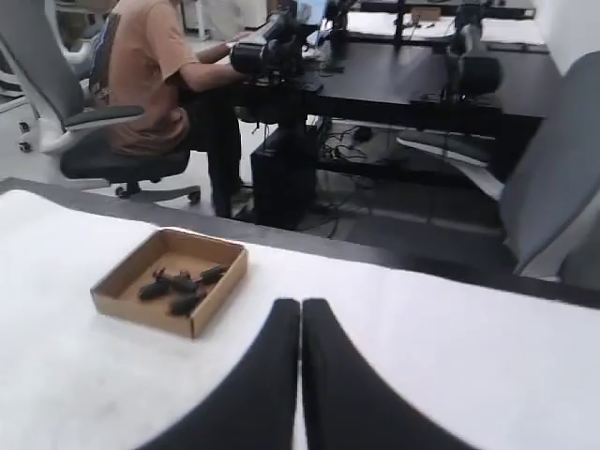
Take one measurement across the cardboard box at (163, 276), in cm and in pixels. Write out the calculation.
True span: about 16.0 cm
Edges: (118, 264), (228, 295)
Apparent span = sqrt((228 - 118)^2 + (295 - 264)^2) = 114 px
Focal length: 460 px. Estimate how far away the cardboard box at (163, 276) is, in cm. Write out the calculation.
Distance from the camera = focal length * true span / apparent span = 460 * 16.0 / 114 = 64.6 cm
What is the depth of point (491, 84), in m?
1.03
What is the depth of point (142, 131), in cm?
169.3
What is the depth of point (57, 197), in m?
0.83
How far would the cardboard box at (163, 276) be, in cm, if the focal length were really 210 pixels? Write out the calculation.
Distance from the camera = focal length * true span / apparent span = 210 * 16.0 / 114 = 29.5 cm
